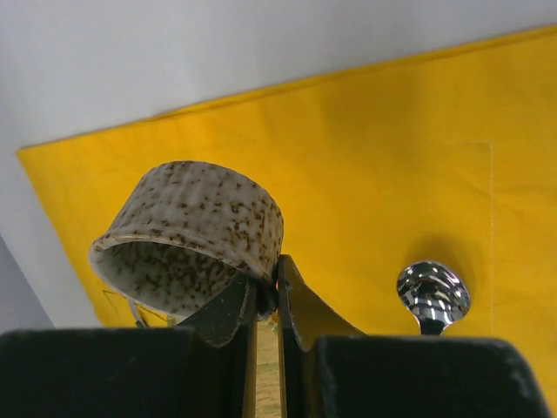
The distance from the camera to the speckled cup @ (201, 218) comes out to 0.107 metres.
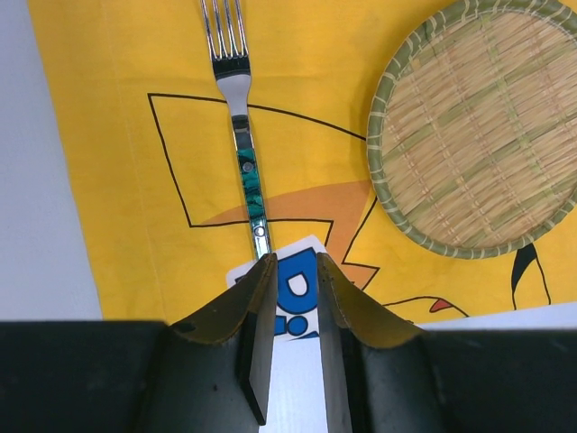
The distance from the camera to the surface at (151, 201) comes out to 0.241 metres.
